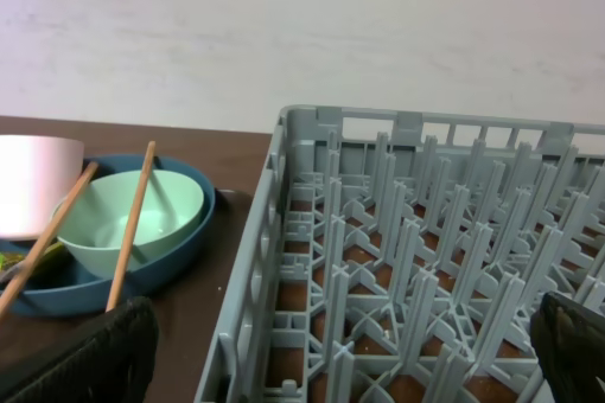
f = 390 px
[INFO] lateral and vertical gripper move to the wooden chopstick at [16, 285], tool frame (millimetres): left by 203 and down by 84
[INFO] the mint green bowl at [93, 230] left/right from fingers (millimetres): left by 225
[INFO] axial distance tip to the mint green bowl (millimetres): 227
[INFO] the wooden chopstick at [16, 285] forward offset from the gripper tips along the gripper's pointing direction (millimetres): 119
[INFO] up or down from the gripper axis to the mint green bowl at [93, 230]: down
